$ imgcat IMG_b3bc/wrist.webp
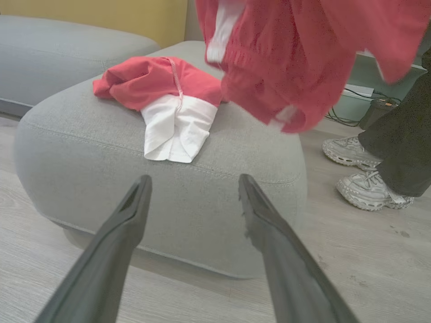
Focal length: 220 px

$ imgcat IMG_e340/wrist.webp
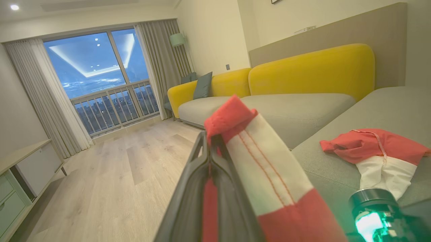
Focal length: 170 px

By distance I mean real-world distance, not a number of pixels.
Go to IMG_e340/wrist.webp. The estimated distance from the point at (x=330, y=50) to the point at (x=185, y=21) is 3.281 meters.
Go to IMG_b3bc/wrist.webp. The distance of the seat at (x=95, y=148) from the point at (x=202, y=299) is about 0.420 meters.
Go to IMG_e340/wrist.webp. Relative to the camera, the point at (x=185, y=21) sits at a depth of 3.684 meters.
